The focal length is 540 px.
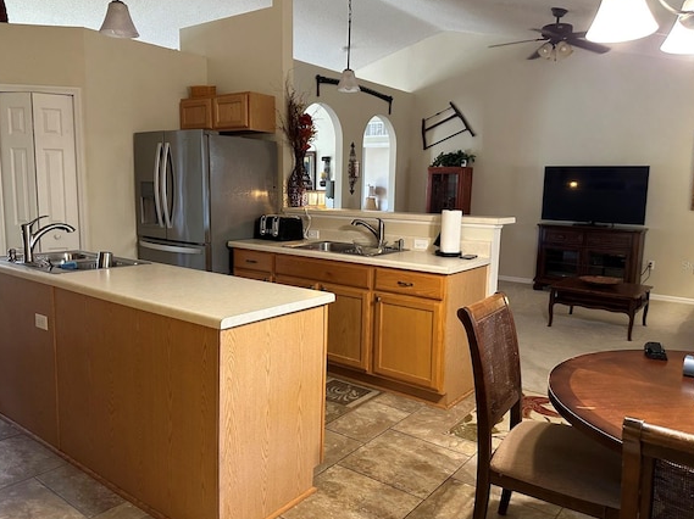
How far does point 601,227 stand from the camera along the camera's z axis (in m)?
6.51

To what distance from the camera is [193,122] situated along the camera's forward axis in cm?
481

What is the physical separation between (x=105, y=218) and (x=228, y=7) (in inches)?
116

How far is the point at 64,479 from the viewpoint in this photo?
2.28m

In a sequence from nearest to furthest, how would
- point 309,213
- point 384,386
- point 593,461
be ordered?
point 593,461
point 384,386
point 309,213

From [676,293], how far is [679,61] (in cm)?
261

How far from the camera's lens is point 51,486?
2.23 meters

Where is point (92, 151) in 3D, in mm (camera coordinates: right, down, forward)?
(-2056, -870, 4345)

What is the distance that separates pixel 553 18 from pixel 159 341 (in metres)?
5.03

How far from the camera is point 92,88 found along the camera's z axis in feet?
14.0

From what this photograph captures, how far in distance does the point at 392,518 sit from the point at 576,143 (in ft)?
19.6

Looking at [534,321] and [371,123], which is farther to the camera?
[371,123]

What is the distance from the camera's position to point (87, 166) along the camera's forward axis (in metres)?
4.34

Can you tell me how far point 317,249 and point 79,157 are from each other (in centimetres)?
208

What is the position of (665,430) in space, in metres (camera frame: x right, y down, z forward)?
(0.53, 0.28, 0.90)

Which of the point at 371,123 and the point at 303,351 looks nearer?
the point at 303,351

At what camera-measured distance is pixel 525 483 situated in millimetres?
1630

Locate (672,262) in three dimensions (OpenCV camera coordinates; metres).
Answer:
(3.78, 0.04, 6.36)

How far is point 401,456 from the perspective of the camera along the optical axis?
8.45ft

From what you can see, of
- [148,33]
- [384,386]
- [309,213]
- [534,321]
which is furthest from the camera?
[148,33]

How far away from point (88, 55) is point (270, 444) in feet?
11.9

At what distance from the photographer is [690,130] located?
6.12 meters

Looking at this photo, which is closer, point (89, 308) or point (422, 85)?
point (89, 308)
